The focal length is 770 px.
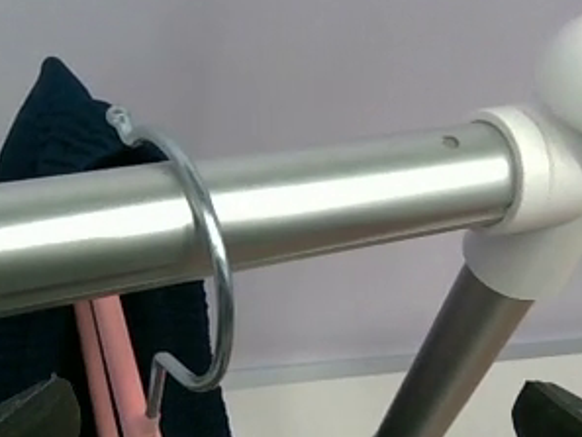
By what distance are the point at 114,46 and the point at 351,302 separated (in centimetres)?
31.9

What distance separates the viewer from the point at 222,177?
0.124 meters

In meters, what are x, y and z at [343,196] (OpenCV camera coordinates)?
(0.009, -0.003, 0.129)

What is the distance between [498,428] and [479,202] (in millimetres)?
601

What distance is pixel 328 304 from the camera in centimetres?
64.9

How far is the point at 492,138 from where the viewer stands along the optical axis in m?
0.139

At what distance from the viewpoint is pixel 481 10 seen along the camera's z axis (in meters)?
0.461

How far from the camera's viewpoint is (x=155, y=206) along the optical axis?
0.119 m

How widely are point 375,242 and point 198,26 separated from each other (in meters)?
0.316

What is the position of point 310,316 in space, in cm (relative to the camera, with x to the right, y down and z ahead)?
(1.7, 8.5, 65.6)

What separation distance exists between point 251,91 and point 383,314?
0.937 ft

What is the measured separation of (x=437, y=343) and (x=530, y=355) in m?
0.600

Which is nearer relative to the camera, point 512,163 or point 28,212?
point 28,212

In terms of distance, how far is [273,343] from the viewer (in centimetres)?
67.4

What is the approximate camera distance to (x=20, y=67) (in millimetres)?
422

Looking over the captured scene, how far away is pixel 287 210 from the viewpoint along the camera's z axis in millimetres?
126

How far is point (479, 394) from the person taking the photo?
708 millimetres

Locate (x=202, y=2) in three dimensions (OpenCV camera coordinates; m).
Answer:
(-0.046, -0.112, 0.417)

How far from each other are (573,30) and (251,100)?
34.6cm
